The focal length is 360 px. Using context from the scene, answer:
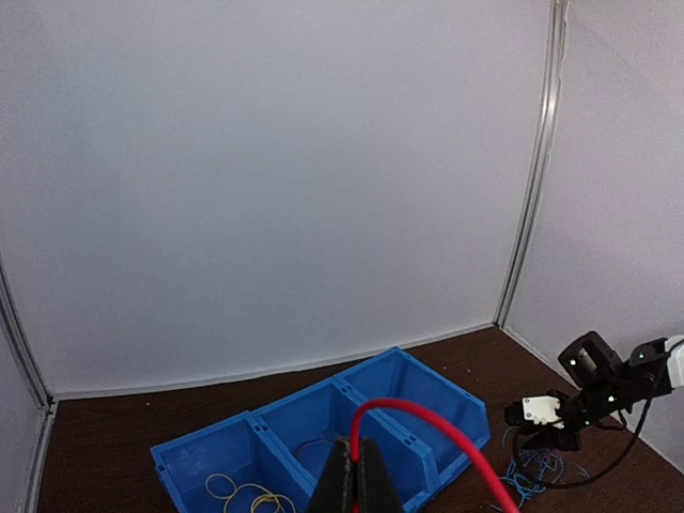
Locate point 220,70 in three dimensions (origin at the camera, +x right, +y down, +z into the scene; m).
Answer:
(-0.206, -0.312, 0.486)

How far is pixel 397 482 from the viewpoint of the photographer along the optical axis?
47.3 centimetres

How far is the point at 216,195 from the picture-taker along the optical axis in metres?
0.565

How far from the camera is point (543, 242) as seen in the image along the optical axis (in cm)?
86.8

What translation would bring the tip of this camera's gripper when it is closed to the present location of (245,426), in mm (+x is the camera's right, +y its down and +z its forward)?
(-150, 171, 364)

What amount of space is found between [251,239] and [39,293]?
1.379ft

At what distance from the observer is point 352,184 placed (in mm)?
662

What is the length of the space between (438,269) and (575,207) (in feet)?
1.263

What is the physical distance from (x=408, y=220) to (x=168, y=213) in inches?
18.62

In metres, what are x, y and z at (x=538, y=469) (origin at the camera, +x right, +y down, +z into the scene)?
(0.331, 0.358, 0.511)

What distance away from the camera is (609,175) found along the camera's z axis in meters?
0.665

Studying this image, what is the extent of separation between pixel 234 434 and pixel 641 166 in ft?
3.035

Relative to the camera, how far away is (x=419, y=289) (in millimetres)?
840

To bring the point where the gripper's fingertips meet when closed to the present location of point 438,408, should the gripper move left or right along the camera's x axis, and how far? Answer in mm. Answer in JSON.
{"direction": "right", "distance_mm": 153}

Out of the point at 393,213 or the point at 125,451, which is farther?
the point at 393,213

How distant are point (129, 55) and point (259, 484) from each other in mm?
683

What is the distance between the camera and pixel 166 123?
19.04 inches

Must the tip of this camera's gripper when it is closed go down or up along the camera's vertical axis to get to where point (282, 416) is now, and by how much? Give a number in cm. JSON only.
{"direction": "down", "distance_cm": 17.0}

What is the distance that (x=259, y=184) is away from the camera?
590 mm

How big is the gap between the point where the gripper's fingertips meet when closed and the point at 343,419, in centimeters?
49.9

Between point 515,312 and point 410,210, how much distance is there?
496 mm

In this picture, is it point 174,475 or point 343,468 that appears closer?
point 343,468

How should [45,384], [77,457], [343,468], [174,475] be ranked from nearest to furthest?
[343,468]
[174,475]
[77,457]
[45,384]

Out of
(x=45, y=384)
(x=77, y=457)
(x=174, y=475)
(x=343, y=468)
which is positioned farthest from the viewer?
(x=45, y=384)

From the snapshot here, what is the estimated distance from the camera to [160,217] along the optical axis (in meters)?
0.537

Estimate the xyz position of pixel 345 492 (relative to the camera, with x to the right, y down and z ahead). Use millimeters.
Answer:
(-1, 48, 66)
